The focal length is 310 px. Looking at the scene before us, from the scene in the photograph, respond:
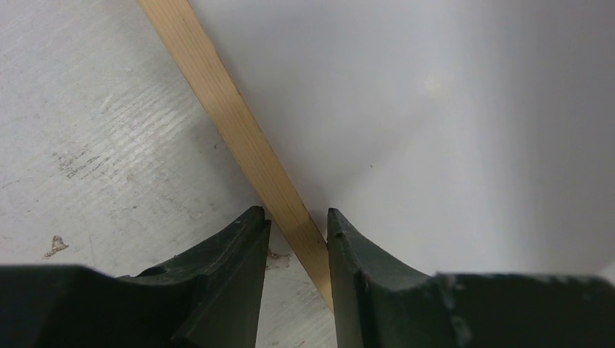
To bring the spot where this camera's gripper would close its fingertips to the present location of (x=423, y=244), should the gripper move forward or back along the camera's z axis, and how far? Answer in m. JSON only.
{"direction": "forward", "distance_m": 0.032}

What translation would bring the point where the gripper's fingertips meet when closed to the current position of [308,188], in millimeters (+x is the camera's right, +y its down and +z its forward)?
(7, -12, 6)

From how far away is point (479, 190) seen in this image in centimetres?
18.3

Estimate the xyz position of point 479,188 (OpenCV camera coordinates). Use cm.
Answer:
(10.2, 0.6, 18.2)

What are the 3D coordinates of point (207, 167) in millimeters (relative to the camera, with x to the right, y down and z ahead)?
(-44, -5, 141)

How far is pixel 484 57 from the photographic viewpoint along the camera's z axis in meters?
0.16

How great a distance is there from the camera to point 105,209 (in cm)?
13.5

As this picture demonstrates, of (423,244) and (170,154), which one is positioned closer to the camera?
(170,154)

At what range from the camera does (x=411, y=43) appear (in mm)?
151

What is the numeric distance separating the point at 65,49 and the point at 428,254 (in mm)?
200

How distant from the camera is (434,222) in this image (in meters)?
0.18

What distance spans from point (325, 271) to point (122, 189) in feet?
0.33

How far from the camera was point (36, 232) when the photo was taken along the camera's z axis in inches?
5.13

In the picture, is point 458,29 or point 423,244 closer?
point 458,29

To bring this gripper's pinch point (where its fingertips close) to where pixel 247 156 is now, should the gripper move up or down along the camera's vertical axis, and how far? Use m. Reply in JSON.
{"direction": "up", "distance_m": 0.026}

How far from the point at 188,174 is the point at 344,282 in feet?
0.30

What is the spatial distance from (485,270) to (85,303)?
221 mm

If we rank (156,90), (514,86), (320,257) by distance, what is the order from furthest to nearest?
(514,86), (320,257), (156,90)

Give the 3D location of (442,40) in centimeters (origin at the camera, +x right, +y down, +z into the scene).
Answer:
(6.8, -6.8, 15.4)

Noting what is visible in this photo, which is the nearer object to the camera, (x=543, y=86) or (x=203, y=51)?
(x=203, y=51)

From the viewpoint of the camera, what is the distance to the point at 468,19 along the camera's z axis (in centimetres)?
15.5

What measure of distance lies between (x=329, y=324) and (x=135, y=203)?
0.401 ft

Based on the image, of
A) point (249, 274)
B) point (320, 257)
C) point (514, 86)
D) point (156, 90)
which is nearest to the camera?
point (249, 274)

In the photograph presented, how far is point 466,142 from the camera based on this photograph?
172 mm

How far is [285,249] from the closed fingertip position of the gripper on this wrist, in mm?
23

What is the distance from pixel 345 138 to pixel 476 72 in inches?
3.13

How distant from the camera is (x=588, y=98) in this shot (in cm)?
18.6
